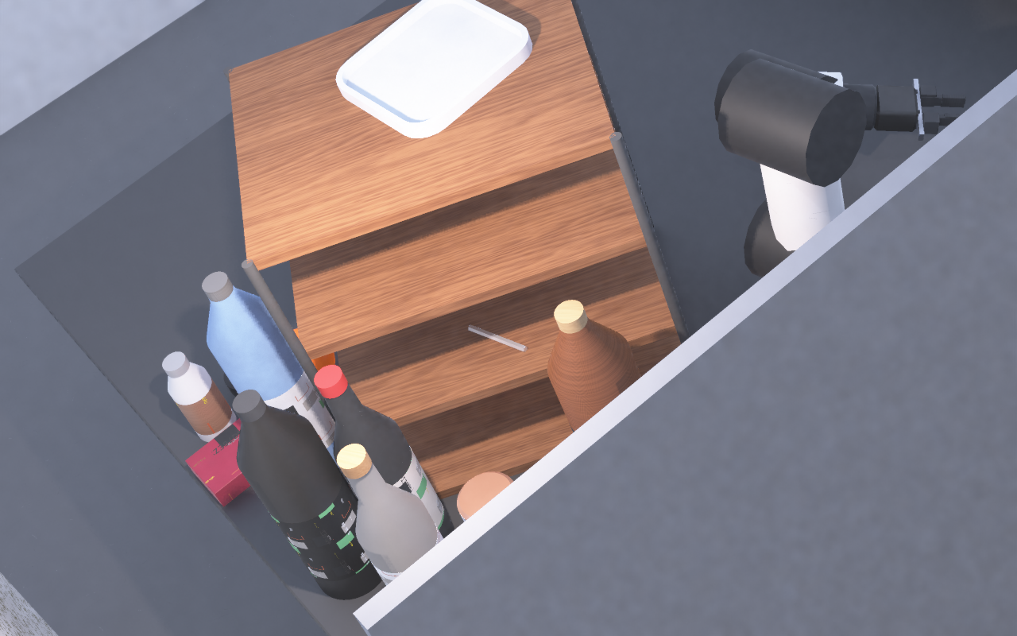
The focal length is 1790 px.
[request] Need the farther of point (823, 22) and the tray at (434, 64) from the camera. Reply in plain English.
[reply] Of point (823, 22) and the tray at (434, 64), the more remote from the camera is point (823, 22).
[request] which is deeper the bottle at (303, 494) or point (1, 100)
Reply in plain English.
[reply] Out of the bottle at (303, 494) and point (1, 100), the one further from the camera is point (1, 100).
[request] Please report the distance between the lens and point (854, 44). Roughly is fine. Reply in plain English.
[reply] Point (854, 44) has a depth from the camera of 2.4 m.
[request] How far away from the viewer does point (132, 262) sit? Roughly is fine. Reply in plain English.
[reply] From where the picture was taken, point (132, 262) is about 2.5 m away.
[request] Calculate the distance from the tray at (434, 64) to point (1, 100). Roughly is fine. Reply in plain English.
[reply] The segment joining the tray at (434, 64) and point (1, 100) has a length of 2.5 m.
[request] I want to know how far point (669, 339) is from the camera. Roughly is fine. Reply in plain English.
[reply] The depth of point (669, 339) is 2.1 m.
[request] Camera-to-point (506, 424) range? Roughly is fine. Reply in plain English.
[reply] The camera sees point (506, 424) at a depth of 2.1 m.
